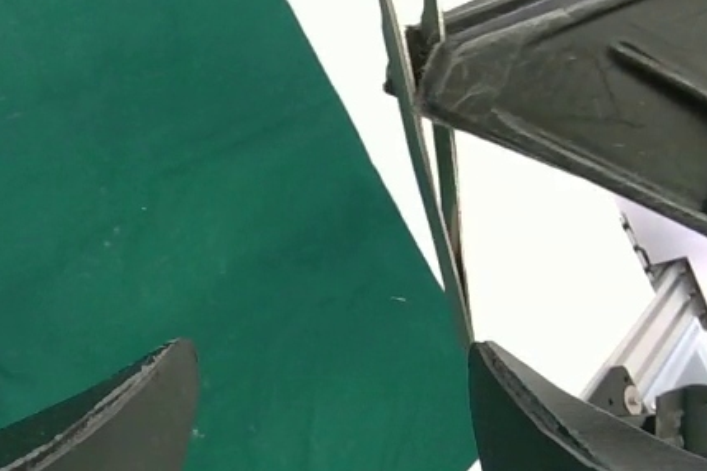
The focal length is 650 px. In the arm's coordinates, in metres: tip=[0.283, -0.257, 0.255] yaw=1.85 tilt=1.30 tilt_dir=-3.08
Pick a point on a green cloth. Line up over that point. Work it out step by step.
Green cloth: at (101, 158)
Where the gripper would land: (66, 432)
Offset right in the picture ~ -0.005 m, ignoring height (the point only appears right of the landing spot because of the viewpoint)
Offset up in the picture ~ 0.152 m
Picture right, in the arm's axes = (cos(yaw), sin(yaw)) = (cos(1.85), sin(1.85)) = (-0.276, 0.961)
Picture up, in the arm's axes = (-sin(yaw), cos(yaw)) = (-0.961, -0.276)
Move = offset right * picture right + offset up * picture up = -0.005 * (-0.276, 0.961) + 0.152 * (-0.961, -0.276) = (-0.145, -0.047) m
New position = tip + move = (0.283, -0.257) + (-0.145, -0.047) = (0.138, -0.304) m
Length of the move = sqrt((-0.145)**2 + (-0.047)**2) = 0.152 m
Lined up already (within 0.02 m)? 0.152 >= 0.02, so no
